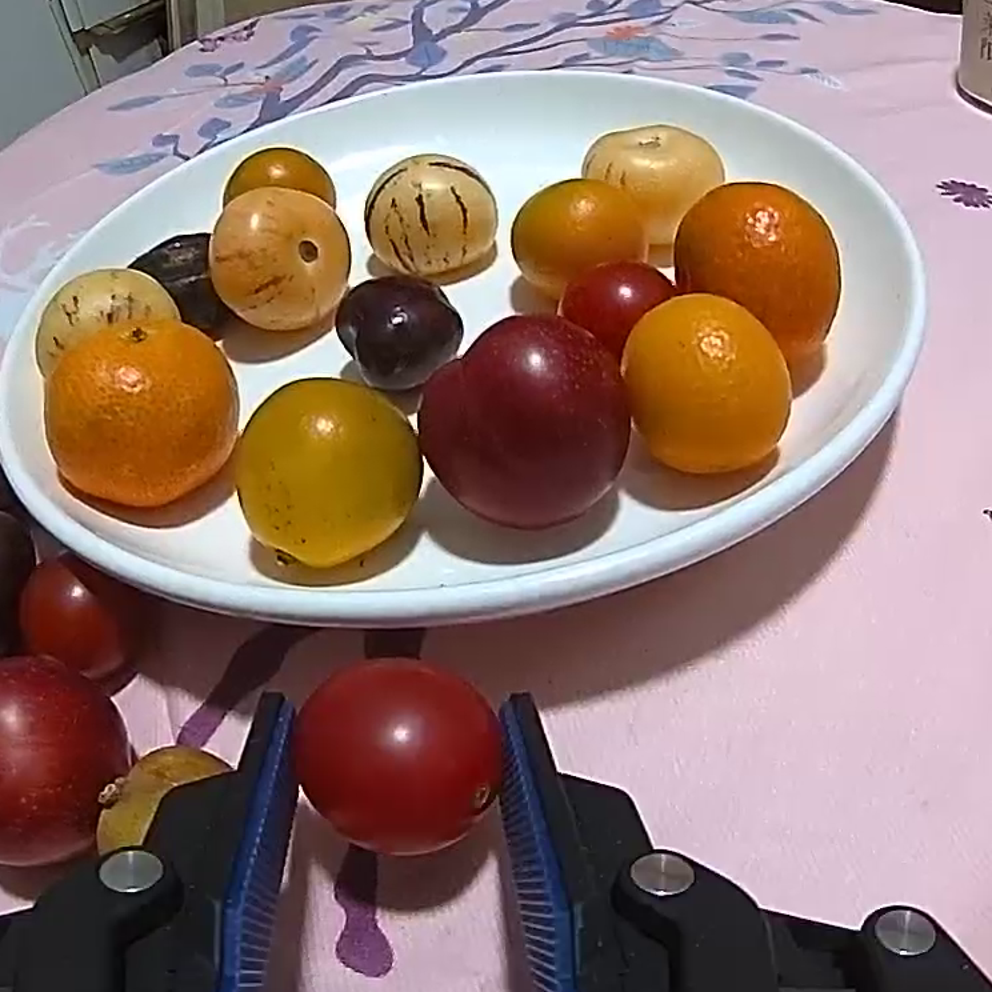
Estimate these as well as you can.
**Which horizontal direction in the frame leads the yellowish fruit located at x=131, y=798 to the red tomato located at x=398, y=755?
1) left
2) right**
2)

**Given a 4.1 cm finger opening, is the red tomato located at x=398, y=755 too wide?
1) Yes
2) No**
2)

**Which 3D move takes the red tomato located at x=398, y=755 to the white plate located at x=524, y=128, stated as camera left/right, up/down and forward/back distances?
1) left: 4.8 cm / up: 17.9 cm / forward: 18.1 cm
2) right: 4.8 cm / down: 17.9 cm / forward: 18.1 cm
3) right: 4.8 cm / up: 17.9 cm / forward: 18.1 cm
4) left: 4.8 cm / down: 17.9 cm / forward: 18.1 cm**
3)

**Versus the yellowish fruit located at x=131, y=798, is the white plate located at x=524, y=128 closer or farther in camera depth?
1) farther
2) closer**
1)

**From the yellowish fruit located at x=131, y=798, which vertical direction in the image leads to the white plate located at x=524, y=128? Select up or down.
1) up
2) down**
1)

